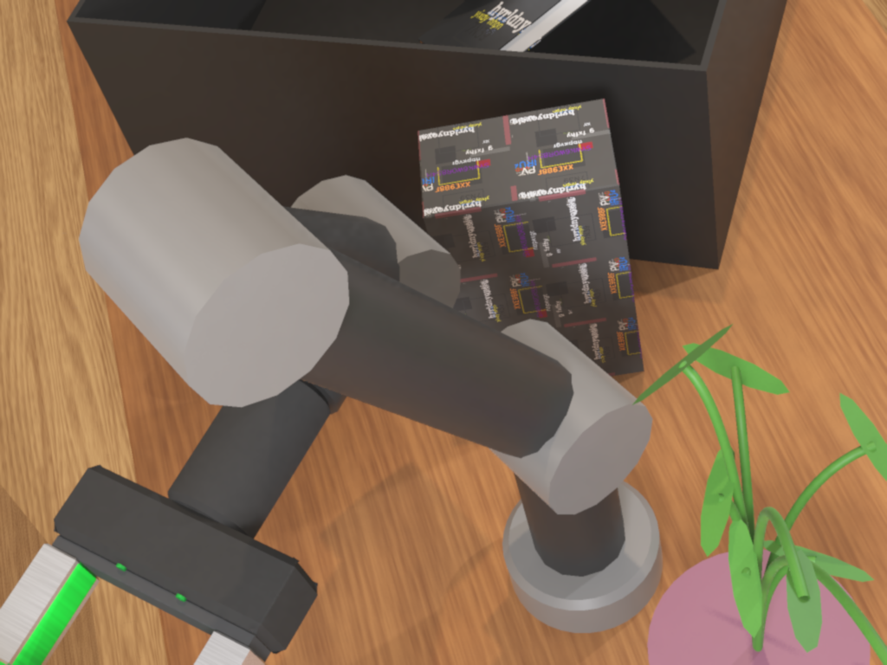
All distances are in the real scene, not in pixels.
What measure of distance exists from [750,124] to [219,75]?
345 mm

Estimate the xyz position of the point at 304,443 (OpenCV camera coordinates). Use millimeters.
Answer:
(-64, 51, 692)

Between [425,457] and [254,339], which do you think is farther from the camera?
[425,457]

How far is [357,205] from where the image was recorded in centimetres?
72.0

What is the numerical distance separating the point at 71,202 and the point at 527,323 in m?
1.837

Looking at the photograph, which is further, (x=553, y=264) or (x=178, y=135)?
(x=178, y=135)

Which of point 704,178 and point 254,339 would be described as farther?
point 704,178

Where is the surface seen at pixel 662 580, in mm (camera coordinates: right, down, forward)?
(119, 135, 816)

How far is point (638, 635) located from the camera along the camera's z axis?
0.800 meters

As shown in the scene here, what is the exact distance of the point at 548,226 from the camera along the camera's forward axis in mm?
791

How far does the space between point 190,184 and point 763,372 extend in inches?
9.59

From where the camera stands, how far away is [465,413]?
61.8 cm

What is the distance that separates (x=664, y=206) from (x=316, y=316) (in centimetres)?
44.2

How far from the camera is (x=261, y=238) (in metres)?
0.475

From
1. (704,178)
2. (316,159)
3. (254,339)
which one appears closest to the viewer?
(254,339)

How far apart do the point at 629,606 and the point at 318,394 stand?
21.8 centimetres

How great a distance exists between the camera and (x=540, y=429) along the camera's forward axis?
0.661 meters

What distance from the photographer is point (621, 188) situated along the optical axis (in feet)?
2.956

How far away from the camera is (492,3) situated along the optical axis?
1.031 metres

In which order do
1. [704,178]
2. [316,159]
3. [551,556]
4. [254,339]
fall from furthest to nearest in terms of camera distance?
1. [316,159]
2. [704,178]
3. [551,556]
4. [254,339]

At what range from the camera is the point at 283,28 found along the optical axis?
1.148 metres

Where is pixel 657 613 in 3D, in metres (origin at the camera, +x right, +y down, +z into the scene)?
(0.101, 0.133, 0.707)

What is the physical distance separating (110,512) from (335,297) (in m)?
0.227
